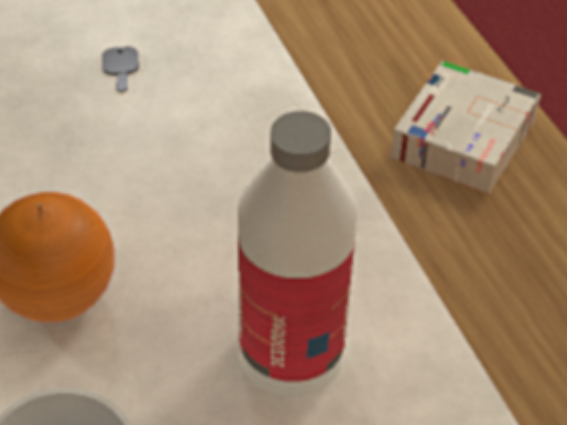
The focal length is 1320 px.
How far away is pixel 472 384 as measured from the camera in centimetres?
78.4

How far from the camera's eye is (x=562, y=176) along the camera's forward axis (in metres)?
0.899

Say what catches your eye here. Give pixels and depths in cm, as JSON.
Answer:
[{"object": "box", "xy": [464, 126], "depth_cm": 89.0}]

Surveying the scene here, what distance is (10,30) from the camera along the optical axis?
990mm

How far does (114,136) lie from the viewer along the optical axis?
917mm
